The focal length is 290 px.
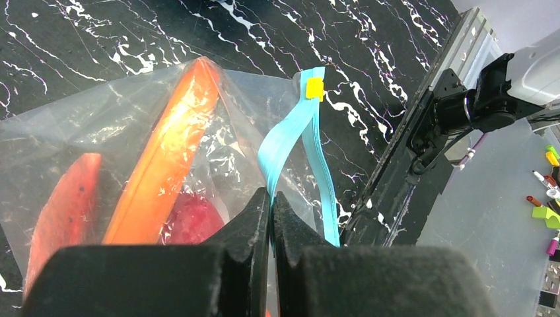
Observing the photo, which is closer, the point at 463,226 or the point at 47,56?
the point at 47,56

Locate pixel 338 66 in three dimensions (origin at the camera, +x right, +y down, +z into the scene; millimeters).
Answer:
(94, -140, 419)

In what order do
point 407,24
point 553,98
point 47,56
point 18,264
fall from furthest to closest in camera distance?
point 407,24, point 553,98, point 47,56, point 18,264

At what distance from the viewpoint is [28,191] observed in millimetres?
248

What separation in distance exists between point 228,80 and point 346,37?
21.0cm

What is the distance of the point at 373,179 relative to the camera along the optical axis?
427 mm

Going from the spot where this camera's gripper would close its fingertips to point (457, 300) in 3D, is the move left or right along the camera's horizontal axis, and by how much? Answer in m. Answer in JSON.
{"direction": "right", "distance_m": 0.022}

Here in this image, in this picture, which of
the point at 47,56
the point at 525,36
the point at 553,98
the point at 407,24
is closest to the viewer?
the point at 47,56

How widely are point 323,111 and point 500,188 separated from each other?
451 millimetres

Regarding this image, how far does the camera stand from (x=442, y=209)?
1.609 ft

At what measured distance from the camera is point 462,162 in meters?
0.53

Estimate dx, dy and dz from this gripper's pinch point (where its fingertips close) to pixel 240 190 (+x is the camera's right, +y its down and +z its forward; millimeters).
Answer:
(-37, 14, 175)

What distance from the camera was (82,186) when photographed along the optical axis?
0.27 m

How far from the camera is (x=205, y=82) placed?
0.31m

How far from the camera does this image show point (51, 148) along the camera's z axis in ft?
0.84

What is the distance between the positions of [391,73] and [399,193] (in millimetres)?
196

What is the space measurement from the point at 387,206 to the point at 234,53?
0.31 m

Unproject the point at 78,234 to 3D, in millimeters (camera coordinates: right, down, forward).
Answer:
(-180, 67, 258)

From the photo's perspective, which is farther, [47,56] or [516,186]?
[516,186]

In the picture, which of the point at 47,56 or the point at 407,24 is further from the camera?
the point at 407,24

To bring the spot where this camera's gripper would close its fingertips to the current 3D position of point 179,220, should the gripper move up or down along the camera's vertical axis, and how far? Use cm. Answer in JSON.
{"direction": "down", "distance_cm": 4.0}

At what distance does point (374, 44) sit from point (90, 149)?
42.5 cm

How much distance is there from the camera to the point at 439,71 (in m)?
0.52

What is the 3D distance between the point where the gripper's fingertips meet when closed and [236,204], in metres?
0.18

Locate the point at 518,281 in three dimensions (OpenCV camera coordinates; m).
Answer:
(0.497, 0.244, 0.575)

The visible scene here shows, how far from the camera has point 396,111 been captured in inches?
18.28

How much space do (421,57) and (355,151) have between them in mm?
244
